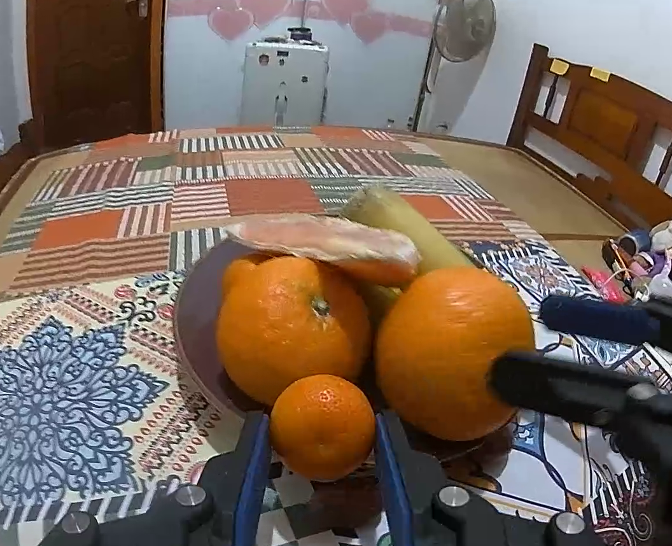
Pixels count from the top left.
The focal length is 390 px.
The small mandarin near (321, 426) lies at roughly 11 cm from the camera.
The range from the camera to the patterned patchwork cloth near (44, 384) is 16 cm.
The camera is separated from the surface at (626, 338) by 14 cm.
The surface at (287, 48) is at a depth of 146 cm.
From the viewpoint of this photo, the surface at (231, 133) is 112 cm away.
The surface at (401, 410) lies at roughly 14 cm from the camera.
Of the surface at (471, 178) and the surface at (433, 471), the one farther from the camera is the surface at (471, 178).
